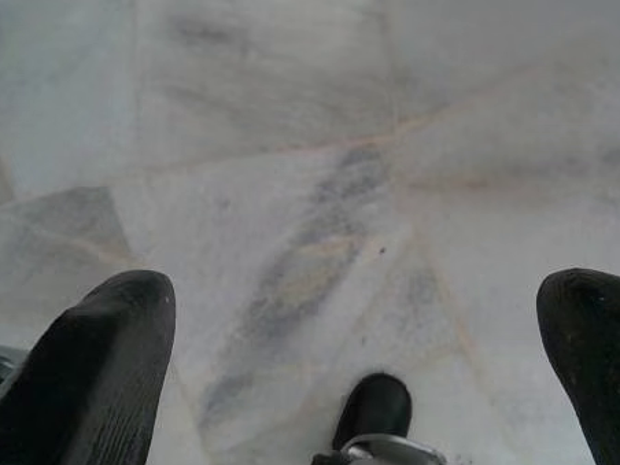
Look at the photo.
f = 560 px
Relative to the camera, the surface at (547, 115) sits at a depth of 0.639 m.
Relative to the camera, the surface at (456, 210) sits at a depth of 0.637 m.
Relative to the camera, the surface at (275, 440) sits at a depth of 0.627 m.
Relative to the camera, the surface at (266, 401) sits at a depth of 0.633 m.
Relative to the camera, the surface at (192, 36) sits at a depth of 0.701 m.
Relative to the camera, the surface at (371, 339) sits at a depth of 0.629 m.
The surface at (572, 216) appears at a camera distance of 0.627 m.
